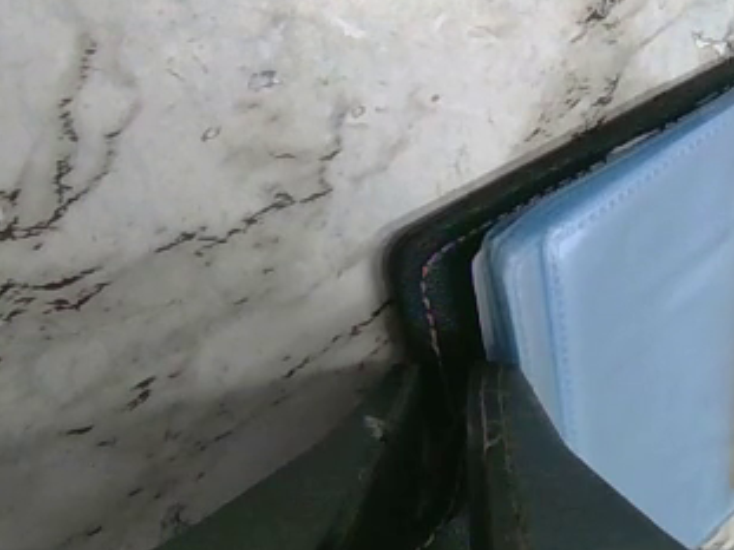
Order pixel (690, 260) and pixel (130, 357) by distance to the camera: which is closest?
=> pixel (130, 357)
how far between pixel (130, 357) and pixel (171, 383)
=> around 0.7 cm
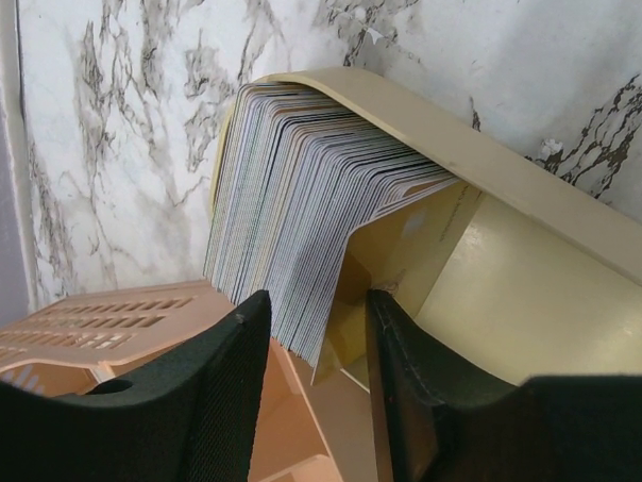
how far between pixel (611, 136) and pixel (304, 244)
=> around 10.2 cm
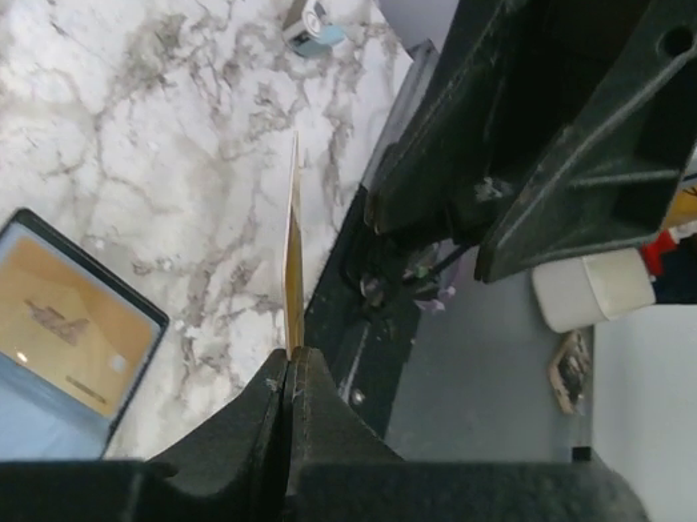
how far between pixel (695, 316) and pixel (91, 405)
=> around 279.9 cm
